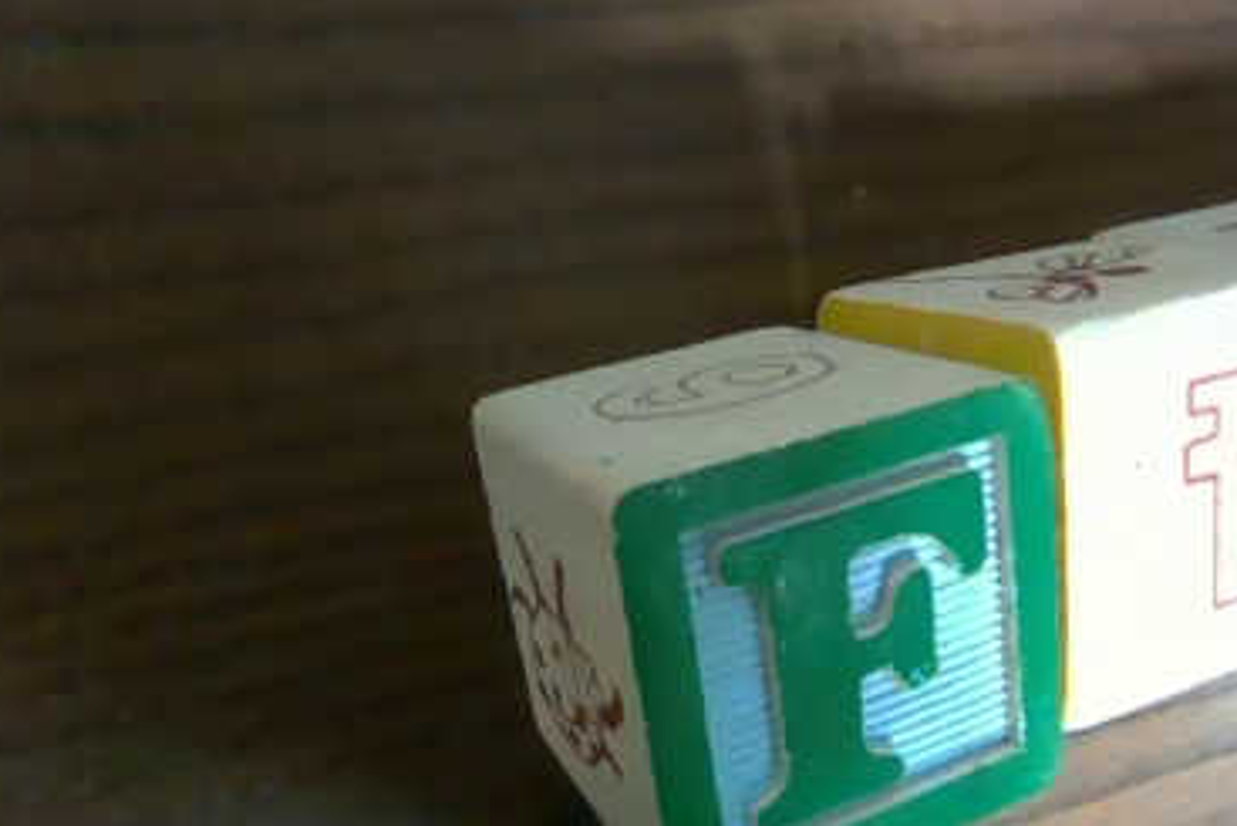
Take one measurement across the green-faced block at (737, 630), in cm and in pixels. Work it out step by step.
True span ≈ 3.9 cm
Edges: (529, 680), (1057, 554)
Apparent span = √((1057 − 529)² + (680 − 554)²) = 543 px
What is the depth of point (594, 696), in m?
0.072
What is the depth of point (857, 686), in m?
0.068
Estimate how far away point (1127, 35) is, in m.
0.103
